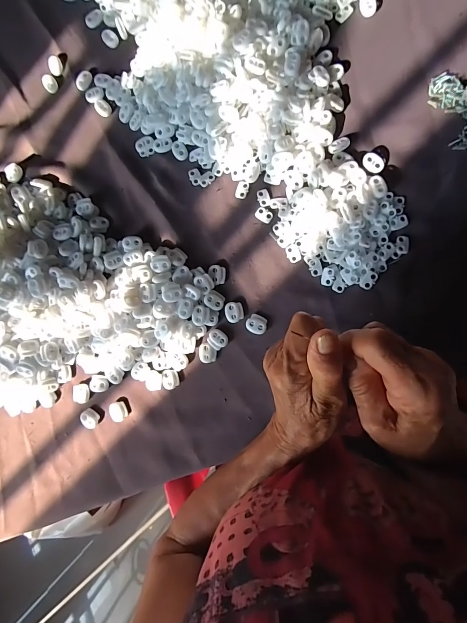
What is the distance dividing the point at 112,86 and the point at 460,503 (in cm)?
49.7

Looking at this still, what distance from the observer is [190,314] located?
364mm

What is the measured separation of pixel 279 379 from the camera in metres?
0.233

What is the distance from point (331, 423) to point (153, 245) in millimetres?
263

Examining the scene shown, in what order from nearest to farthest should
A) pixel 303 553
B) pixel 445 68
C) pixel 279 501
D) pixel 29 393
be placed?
pixel 303 553 → pixel 279 501 → pixel 445 68 → pixel 29 393

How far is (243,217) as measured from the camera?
1.210 feet

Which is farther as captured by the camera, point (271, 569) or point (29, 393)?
point (29, 393)

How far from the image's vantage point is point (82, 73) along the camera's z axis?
1.300 ft

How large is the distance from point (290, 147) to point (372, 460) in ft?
0.975

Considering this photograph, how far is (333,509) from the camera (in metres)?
0.213

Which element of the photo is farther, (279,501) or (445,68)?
(445,68)

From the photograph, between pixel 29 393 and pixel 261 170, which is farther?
pixel 29 393

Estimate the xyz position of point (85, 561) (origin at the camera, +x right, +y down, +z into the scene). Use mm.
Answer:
(-942, 1587, 2136)

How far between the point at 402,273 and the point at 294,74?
0.229 m

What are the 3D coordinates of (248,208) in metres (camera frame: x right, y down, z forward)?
(0.017, -0.113, 0.367)

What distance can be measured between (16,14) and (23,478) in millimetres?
573

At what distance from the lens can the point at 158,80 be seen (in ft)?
1.178

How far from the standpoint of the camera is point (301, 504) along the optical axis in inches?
8.67

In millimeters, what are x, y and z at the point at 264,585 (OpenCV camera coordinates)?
(17, 152, 186)

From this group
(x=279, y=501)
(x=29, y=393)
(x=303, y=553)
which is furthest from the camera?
(x=29, y=393)

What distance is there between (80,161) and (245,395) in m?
0.336

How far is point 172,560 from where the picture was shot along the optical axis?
296 mm

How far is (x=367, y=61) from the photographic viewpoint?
348mm
